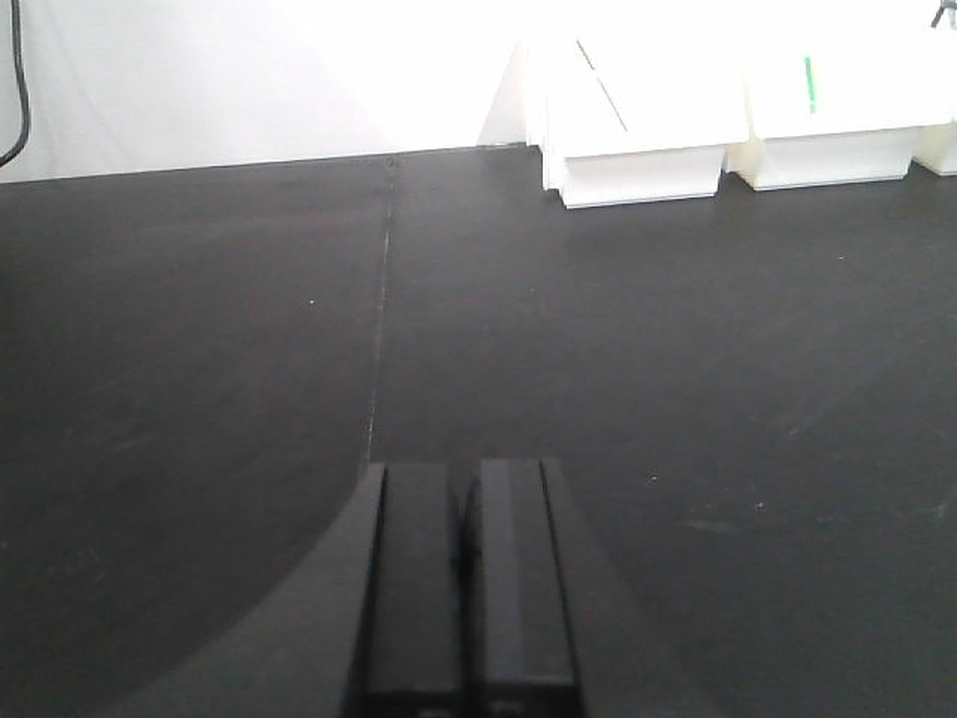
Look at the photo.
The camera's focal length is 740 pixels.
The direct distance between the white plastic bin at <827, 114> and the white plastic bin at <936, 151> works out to 5 in.
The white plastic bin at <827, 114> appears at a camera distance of 23 in.
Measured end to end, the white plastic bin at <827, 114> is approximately 6 in.
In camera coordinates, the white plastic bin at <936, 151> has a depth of 25 in.
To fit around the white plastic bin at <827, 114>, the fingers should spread 4 in.
